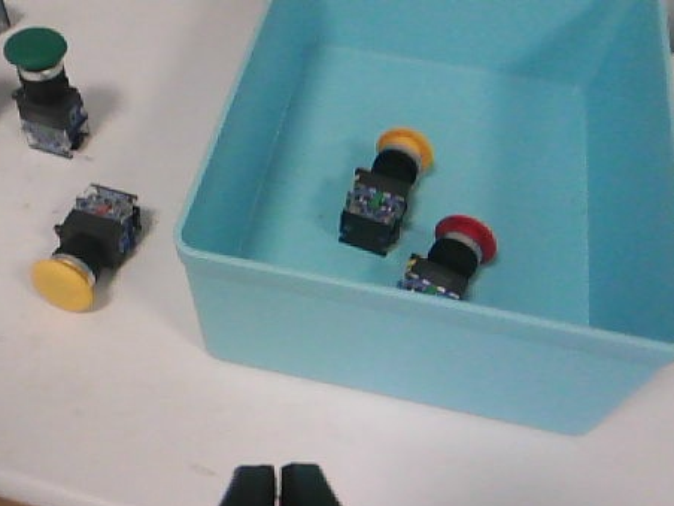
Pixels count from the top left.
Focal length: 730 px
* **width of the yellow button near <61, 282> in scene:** 3.8 cm
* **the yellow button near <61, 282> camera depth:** 42.1 cm
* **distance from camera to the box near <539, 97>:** 55.6 cm
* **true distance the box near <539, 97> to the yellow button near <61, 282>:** 37.8 cm
